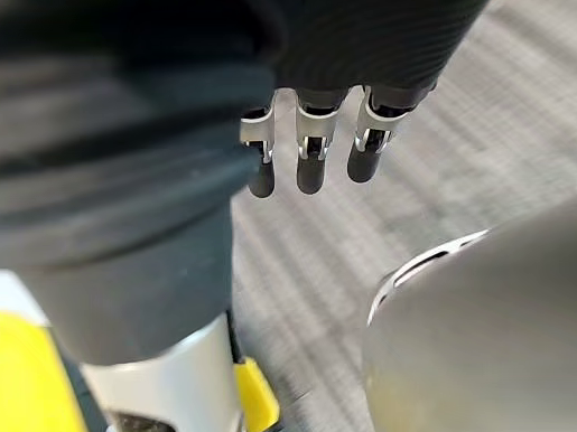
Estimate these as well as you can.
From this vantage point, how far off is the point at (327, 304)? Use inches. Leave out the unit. 23.0
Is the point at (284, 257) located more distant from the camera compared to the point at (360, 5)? yes
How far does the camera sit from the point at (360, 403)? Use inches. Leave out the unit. 20.9
